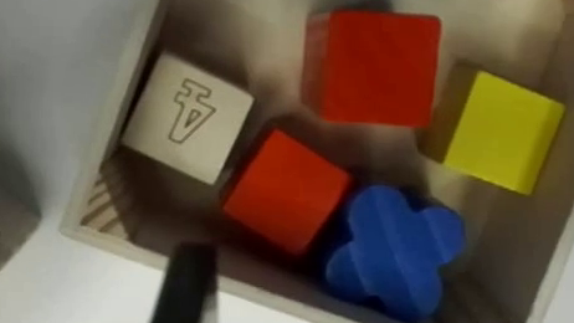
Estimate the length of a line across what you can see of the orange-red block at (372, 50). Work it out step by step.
Physical size ≈ 2.9 cm
Edges: (367, 123), (375, 11)
Apparent size = √((375 - 367)² + (123 - 11)²) = 112 px
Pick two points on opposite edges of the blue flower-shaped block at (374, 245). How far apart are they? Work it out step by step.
Physical size ≈ 3.3 cm
Edges: (335, 230), (441, 273)
Apparent size = √((441 - 335)² + (273 - 230)²) = 114 px
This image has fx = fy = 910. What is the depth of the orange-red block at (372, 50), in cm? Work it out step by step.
Depth = focal length × physical size / apparent size = 910 × 2.9 / 112 = 23.6 cm
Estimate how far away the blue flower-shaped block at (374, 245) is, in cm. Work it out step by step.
Depth = focal length × physical size / apparent size = 910 × 3.3 / 114 = 26.3 cm
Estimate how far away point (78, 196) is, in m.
0.232
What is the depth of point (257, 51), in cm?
29.8
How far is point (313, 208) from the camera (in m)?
0.271
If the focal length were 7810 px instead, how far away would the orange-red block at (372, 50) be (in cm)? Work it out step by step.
Depth = focal length × physical size / apparent size = 7810 × 2.9 / 112 = 202.2 cm
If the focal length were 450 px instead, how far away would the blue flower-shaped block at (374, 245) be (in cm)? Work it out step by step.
Depth = focal length × physical size / apparent size = 450 × 3.3 / 114 = 13.0 cm
